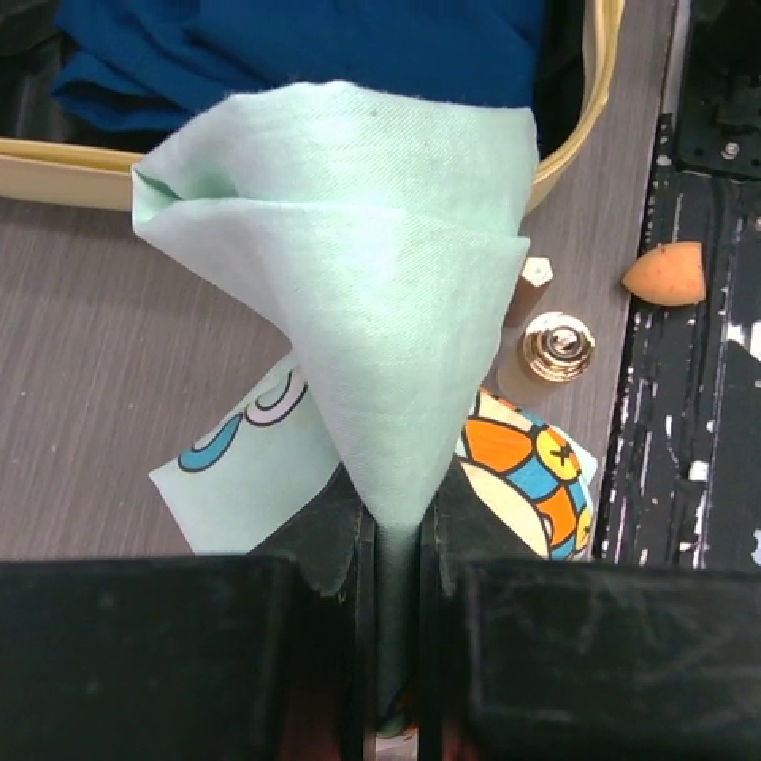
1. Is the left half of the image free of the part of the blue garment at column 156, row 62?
no
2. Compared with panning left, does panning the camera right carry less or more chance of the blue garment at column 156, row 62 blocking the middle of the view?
less
